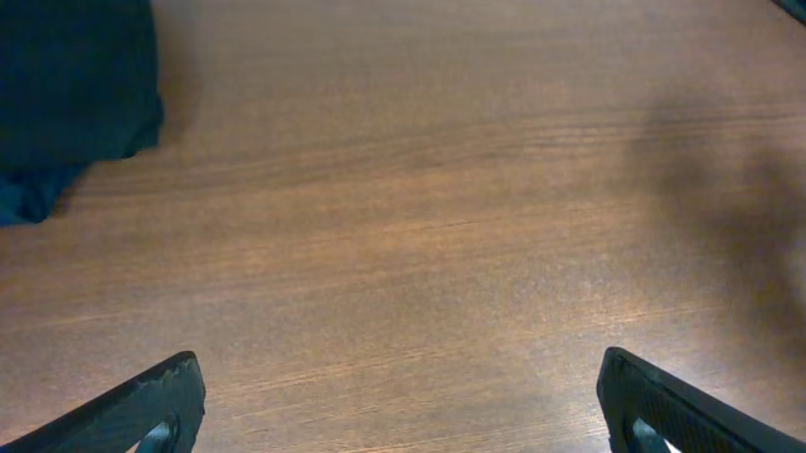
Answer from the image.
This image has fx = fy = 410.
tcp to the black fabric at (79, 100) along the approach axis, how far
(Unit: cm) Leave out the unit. 28.9
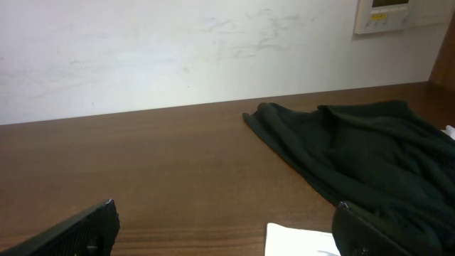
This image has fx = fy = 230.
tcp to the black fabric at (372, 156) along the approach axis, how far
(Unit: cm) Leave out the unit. 19.2
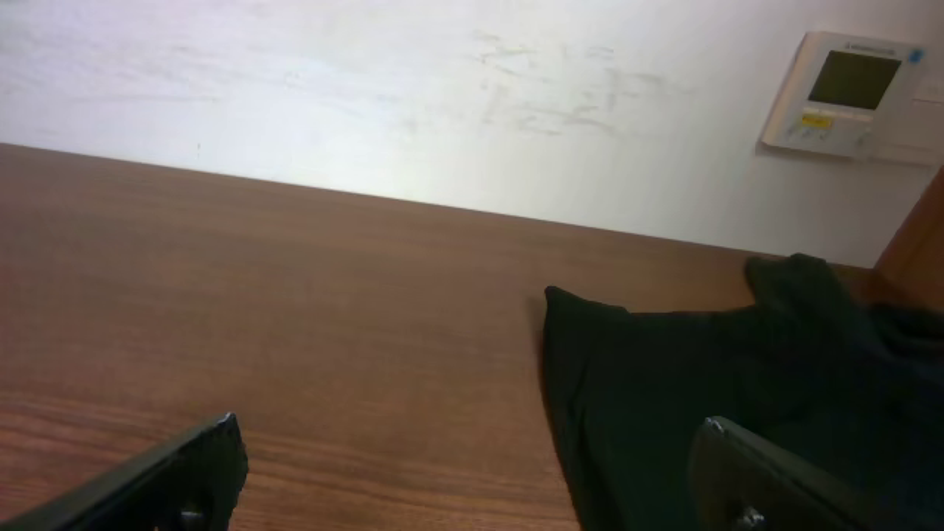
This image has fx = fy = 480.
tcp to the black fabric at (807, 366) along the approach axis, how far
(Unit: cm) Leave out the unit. 27.5
